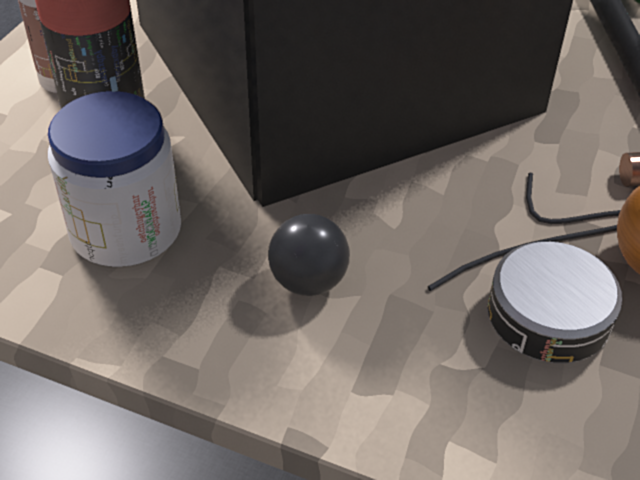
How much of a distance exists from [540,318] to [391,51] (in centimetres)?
21.8

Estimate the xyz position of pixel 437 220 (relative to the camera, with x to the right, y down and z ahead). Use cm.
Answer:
(8.9, -1.5, 71.0)

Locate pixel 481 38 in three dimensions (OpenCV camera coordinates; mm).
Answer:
(122, -152, 703)

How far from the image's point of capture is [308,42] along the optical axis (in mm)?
628

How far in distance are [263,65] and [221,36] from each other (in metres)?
0.055

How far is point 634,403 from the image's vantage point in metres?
0.599

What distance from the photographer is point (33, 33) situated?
30.29 inches

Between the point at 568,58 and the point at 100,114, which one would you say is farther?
the point at 568,58

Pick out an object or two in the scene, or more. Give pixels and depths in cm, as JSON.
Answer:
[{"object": "can", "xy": [553, 302], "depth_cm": 61.0}, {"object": "ball", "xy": [308, 254], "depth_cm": 61.6}]

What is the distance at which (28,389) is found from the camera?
1.338 m

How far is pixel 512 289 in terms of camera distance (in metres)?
0.617

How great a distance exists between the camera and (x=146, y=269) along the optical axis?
67.1 cm

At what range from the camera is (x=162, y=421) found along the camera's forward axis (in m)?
0.613

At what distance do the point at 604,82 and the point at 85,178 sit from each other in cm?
47.4

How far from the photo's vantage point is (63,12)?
2.143 feet

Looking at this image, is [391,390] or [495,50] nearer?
[391,390]

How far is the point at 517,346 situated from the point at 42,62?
460mm

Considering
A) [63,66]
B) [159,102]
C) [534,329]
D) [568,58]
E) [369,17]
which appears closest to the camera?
[534,329]
